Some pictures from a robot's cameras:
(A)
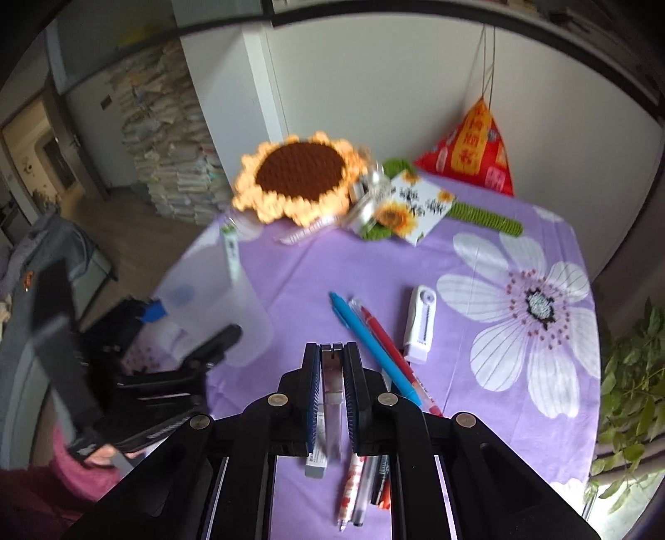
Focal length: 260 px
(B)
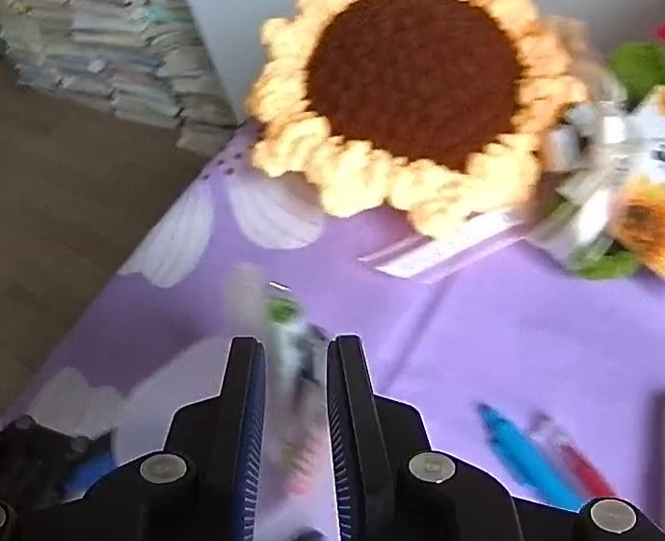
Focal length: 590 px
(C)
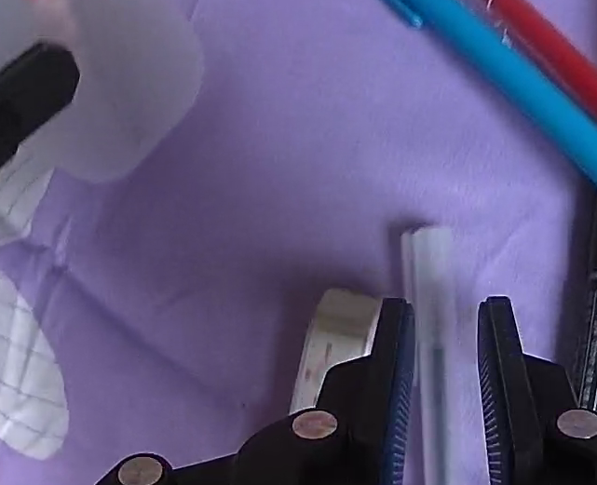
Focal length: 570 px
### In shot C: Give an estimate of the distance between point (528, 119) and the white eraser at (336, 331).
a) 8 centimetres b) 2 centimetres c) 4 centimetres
a) 8 centimetres

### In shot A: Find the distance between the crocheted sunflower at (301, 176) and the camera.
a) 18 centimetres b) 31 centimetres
b) 31 centimetres

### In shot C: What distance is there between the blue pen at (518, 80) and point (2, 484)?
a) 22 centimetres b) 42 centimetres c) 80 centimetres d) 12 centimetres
a) 22 centimetres

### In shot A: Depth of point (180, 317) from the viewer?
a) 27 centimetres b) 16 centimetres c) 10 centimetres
b) 16 centimetres

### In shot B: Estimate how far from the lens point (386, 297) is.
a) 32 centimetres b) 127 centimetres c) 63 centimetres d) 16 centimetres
a) 32 centimetres

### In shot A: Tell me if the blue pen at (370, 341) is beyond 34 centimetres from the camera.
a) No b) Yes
a) No

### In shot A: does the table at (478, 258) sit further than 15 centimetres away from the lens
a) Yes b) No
a) Yes

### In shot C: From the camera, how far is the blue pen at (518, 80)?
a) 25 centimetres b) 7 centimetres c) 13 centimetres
c) 13 centimetres

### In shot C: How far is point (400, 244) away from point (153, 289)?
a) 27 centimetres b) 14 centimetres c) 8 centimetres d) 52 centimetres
c) 8 centimetres

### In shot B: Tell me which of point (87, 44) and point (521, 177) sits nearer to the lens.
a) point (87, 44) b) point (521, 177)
b) point (521, 177)

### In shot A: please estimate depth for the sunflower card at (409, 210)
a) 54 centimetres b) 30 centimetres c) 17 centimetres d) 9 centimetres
b) 30 centimetres

